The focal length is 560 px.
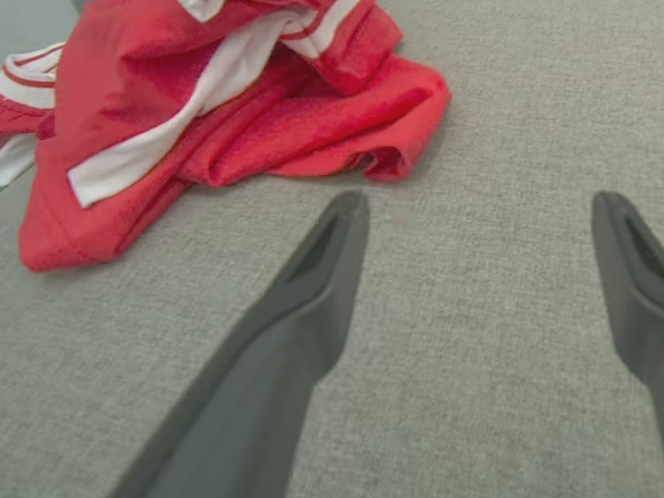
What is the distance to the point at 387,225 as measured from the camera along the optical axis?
21.7 cm

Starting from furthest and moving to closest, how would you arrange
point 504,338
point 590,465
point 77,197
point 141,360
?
1. point 77,197
2. point 141,360
3. point 504,338
4. point 590,465

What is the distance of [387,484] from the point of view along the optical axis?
0.539 ft

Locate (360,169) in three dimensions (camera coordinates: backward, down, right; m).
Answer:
(-0.239, -0.034, 0.013)

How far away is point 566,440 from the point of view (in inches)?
6.09

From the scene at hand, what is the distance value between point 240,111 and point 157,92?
0.040m

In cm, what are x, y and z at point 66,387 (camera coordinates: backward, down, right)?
(-21.3, 4.5, -8.6)

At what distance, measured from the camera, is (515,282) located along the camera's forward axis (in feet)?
0.614

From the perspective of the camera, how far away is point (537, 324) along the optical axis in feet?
0.578

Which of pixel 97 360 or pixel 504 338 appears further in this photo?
pixel 97 360

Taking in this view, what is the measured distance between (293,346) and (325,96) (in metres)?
0.210

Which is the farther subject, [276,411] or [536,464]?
[536,464]

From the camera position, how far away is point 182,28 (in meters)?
0.222

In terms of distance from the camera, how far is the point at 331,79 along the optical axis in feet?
0.852

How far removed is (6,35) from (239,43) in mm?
712

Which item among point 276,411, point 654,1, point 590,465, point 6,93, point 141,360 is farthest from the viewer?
point 6,93

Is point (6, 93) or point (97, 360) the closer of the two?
point (97, 360)

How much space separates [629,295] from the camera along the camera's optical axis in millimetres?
76

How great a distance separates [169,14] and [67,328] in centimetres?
12.2

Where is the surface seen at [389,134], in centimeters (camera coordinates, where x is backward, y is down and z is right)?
(-22.0, -4.6, 2.3)

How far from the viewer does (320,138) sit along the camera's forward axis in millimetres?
245

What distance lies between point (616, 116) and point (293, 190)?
146 mm

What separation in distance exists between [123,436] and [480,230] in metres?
0.134
